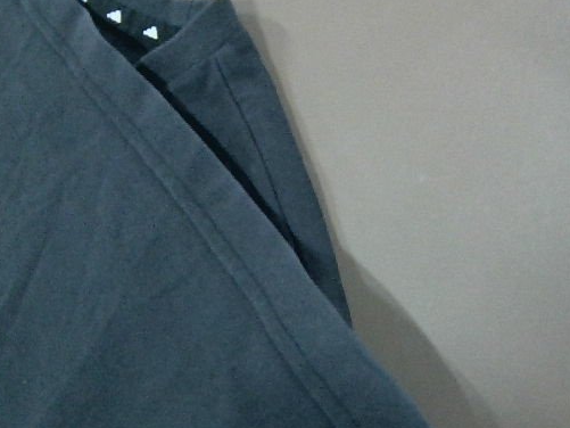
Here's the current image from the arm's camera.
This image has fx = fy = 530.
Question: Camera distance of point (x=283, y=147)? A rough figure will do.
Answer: Approximately 0.19 m

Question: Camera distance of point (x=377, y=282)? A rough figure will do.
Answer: Approximately 0.17 m

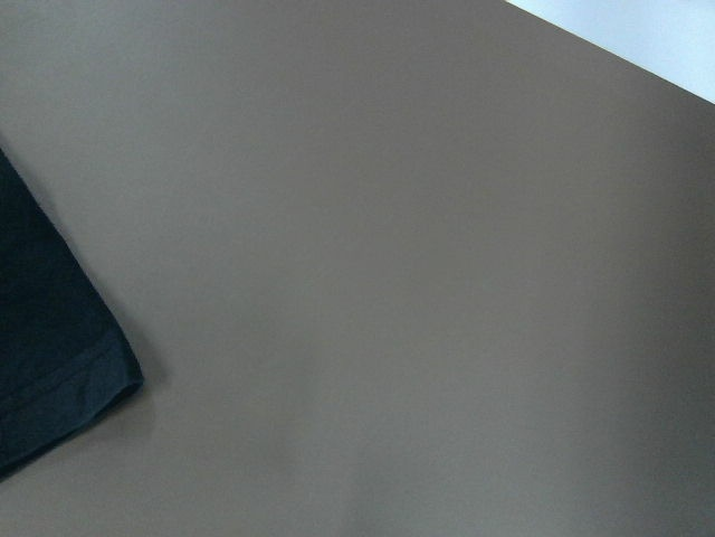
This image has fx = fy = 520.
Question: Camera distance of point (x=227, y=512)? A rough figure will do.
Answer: Approximately 0.21 m

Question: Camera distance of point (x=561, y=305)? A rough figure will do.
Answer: Approximately 0.29 m

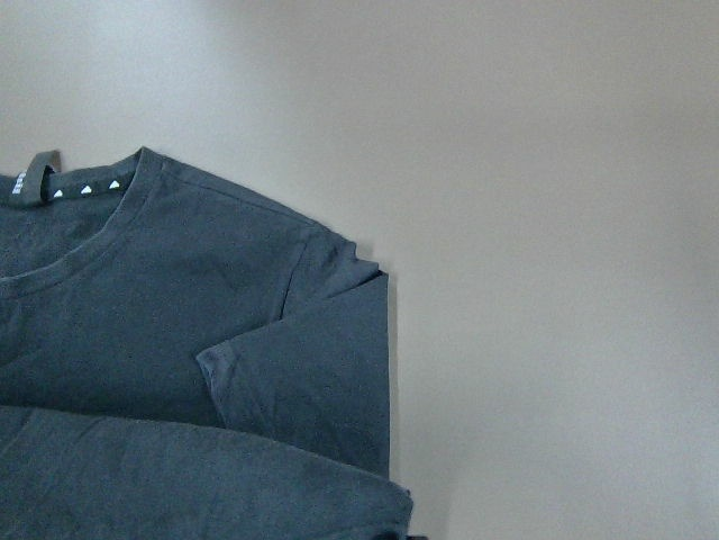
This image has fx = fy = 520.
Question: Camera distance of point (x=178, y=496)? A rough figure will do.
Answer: Approximately 0.27 m

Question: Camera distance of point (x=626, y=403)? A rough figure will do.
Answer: Approximately 0.34 m

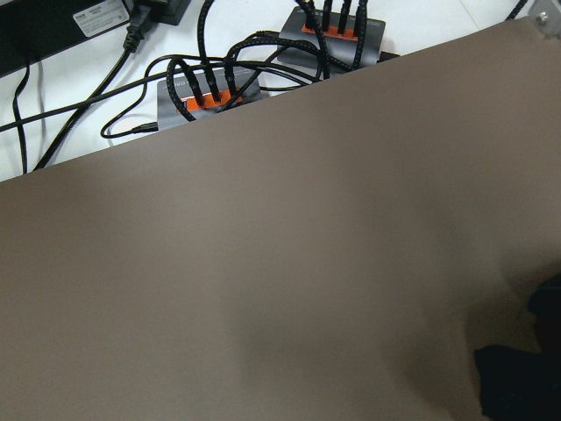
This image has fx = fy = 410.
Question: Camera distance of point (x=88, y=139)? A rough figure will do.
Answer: Approximately 0.39 m

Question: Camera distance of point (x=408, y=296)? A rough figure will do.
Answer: Approximately 0.25 m

